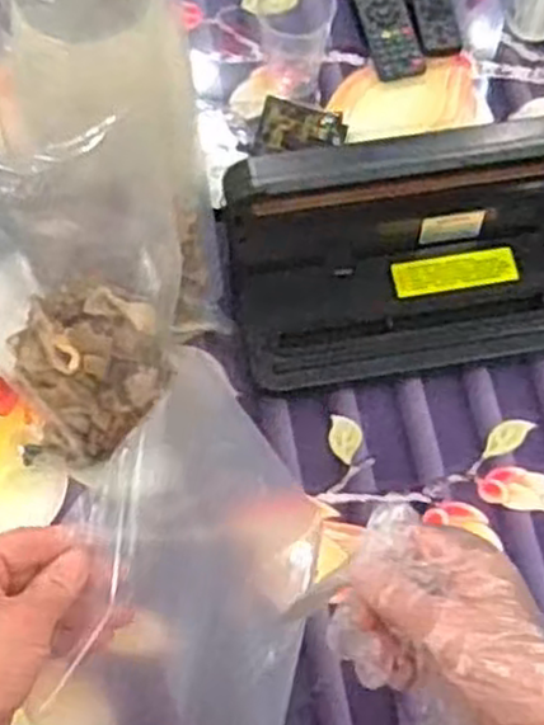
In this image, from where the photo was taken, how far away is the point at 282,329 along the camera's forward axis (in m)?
0.756

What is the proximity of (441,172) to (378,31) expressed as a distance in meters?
0.209

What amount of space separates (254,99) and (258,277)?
0.194 metres

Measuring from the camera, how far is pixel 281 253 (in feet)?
2.577

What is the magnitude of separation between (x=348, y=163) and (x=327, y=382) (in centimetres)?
17.0

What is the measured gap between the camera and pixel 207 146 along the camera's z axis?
0.819 metres

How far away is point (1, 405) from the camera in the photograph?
74.6 centimetres

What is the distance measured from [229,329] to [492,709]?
432 mm

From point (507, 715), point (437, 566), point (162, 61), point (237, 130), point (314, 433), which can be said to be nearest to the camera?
point (507, 715)

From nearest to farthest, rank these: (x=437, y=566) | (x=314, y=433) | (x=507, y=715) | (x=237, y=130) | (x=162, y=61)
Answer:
(x=507, y=715) < (x=437, y=566) < (x=162, y=61) < (x=314, y=433) < (x=237, y=130)

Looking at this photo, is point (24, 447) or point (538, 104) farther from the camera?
point (538, 104)

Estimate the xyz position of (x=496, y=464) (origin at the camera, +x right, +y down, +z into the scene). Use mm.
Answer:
(171, 78, 725)

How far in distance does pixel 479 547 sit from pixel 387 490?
27.1 centimetres

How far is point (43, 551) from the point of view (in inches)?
17.99

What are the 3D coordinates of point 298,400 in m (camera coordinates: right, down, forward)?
(0.020, 0.030, 0.749)

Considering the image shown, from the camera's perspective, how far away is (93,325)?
0.655 m

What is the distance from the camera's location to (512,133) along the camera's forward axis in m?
0.765

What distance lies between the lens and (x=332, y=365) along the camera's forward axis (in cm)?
74.8

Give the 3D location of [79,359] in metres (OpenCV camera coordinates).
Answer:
(-0.128, -0.001, 0.642)

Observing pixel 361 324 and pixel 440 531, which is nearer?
pixel 440 531

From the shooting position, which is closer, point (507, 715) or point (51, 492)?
point (507, 715)

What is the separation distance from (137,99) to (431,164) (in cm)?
23.2

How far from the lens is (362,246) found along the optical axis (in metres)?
0.789
